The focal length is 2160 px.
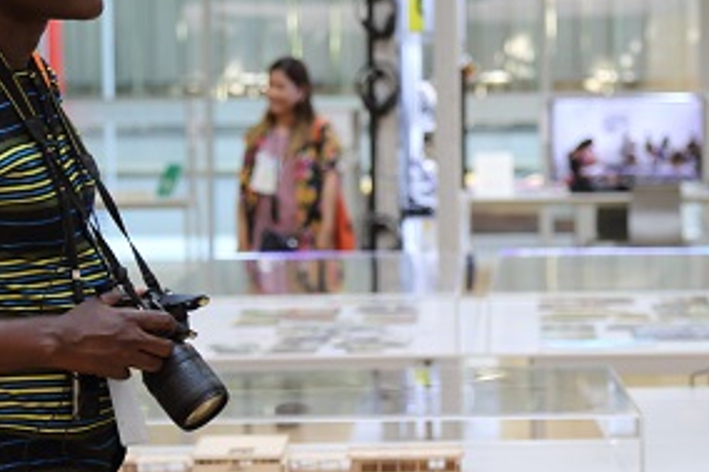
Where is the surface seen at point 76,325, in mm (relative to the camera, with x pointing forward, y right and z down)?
(2152, -274, 89)

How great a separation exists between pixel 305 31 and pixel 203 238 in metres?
2.20

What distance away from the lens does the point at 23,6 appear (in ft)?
7.33

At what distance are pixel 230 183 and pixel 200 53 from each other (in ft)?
4.35

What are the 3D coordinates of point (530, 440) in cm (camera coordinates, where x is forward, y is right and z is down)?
(406, 33, 39)

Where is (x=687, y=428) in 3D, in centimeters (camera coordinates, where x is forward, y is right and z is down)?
(447, 69, 40)

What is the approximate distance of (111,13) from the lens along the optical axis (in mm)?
18518

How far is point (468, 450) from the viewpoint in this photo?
407cm

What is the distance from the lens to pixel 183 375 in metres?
2.21

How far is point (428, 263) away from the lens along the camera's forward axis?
7.43 m

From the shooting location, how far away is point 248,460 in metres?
3.92

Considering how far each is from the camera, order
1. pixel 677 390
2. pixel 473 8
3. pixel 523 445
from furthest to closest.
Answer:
pixel 473 8, pixel 677 390, pixel 523 445

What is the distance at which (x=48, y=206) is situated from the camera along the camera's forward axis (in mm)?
2187

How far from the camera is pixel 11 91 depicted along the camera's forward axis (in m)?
2.21

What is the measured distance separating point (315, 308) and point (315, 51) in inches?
478

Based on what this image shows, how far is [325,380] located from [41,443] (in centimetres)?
213

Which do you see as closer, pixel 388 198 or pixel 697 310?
pixel 697 310

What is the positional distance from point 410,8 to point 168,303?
22.4ft

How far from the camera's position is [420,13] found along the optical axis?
9.14 meters

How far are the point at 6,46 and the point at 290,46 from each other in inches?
651

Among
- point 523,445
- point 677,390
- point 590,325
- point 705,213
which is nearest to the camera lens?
point 523,445

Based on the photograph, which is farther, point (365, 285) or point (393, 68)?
point (393, 68)

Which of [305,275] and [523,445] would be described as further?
[305,275]
